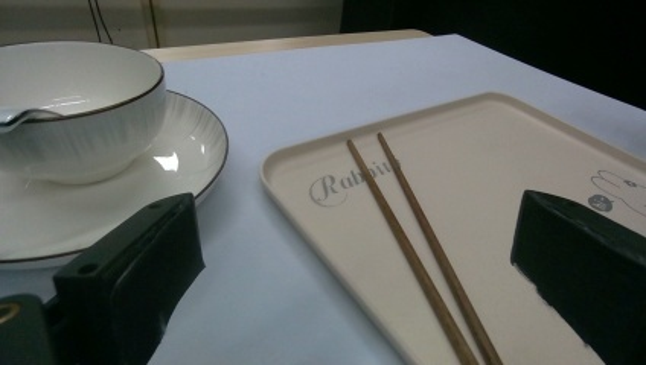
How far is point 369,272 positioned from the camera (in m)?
0.205

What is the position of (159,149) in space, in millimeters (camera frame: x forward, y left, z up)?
(256, 127, 26)

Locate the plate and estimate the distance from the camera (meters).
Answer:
(189, 148), 0.261 meters

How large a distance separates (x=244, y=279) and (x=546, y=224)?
6.19 inches

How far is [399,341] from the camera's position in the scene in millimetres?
168

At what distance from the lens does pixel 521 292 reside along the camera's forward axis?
212 mm

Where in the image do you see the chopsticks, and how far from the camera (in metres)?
[410,253], 0.218 metres

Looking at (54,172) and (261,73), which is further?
(261,73)

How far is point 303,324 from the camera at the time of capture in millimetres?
177

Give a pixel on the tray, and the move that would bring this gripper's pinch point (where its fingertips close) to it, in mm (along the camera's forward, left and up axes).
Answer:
(489, 145), offset (236, -167, 47)

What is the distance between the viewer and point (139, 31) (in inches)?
51.87

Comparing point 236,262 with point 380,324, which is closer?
point 380,324

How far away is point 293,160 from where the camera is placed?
0.918ft

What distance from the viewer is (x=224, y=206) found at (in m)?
0.233

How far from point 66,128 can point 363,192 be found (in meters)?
0.192

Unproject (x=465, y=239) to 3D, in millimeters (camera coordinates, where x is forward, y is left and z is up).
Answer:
(240, -103, -41)

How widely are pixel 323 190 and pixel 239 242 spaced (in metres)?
0.078

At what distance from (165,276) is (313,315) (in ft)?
0.406

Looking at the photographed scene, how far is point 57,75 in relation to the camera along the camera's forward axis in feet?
0.758

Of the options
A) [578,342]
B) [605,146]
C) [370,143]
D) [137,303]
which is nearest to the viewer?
[137,303]
